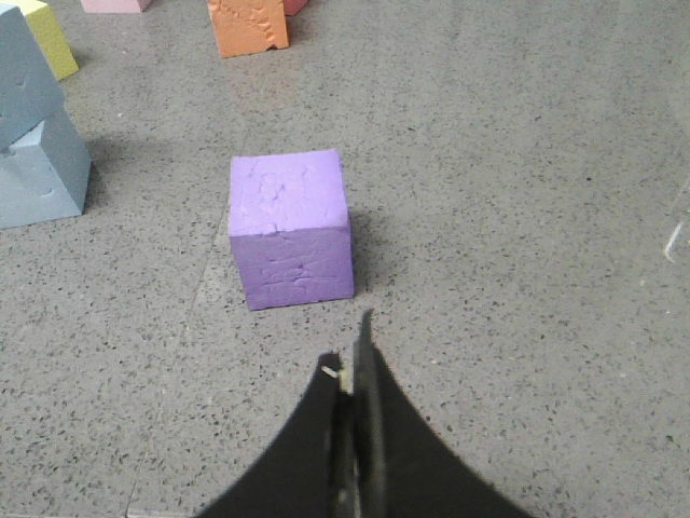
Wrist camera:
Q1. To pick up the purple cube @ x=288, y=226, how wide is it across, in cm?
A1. about 6 centimetres

